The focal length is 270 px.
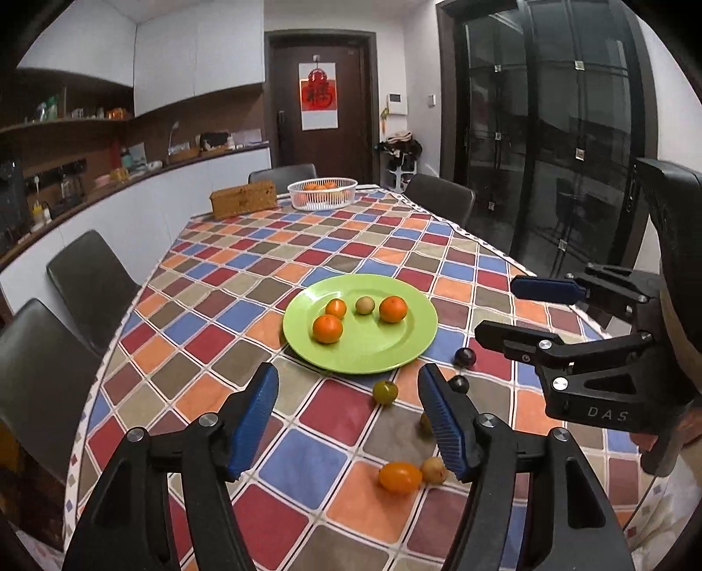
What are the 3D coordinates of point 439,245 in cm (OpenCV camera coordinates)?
(22.3, -12.9, 62.2)

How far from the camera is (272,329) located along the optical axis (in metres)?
0.390

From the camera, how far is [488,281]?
482 mm

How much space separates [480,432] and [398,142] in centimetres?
234.8

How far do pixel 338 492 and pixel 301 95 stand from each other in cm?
258.5

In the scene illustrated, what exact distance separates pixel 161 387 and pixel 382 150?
234.3cm

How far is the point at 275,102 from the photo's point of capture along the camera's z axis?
179.9cm

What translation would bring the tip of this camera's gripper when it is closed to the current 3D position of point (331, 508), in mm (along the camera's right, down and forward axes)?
(-14, 149, 54)

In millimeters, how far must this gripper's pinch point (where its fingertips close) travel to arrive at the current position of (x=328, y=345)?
222

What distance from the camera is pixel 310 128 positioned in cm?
204.8

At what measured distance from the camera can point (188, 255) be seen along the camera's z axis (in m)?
0.646

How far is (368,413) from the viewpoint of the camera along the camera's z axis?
27.0 cm

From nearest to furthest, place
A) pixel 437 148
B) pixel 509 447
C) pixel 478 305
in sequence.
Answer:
pixel 509 447 < pixel 478 305 < pixel 437 148

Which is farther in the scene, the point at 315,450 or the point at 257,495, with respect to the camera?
the point at 315,450

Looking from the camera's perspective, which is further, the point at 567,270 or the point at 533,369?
the point at 567,270

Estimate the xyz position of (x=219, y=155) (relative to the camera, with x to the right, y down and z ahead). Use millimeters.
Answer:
(-924, -1026, 1577)

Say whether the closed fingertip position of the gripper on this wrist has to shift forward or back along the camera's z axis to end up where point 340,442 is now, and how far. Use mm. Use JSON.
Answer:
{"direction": "forward", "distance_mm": 112}

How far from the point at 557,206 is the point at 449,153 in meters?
0.959

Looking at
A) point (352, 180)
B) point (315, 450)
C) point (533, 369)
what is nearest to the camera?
point (315, 450)

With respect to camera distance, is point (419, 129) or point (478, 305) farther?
point (419, 129)

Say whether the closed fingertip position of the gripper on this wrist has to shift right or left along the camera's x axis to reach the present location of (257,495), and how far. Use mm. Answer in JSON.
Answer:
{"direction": "left", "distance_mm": 84}

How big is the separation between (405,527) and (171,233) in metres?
2.223

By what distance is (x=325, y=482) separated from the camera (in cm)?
20.6

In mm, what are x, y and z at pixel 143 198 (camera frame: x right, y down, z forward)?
(-1301, -638, 1265)

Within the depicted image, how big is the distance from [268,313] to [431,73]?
7.249 feet

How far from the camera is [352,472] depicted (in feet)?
0.704

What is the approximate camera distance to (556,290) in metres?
0.144
